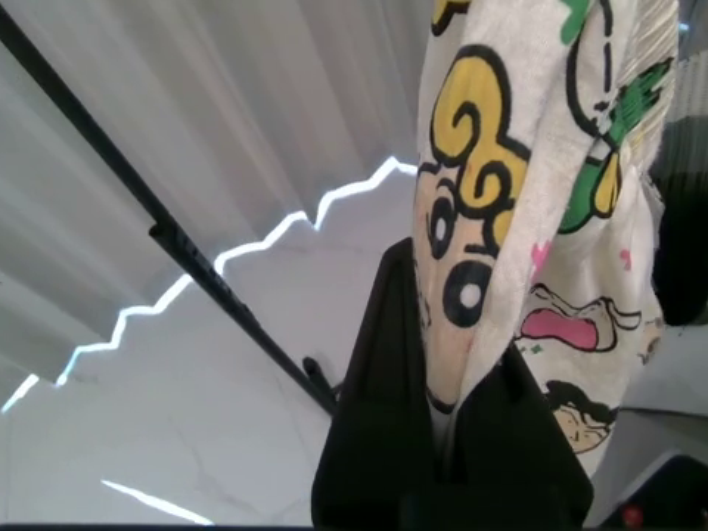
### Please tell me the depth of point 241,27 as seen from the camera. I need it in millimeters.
1059 mm

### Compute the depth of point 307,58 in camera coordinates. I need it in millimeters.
1166 mm

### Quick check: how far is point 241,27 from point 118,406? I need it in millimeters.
1068 mm

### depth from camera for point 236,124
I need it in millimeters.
1188 mm

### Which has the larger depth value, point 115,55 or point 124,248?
point 124,248

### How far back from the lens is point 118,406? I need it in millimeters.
1398 mm

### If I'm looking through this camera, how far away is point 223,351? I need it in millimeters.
1426 mm

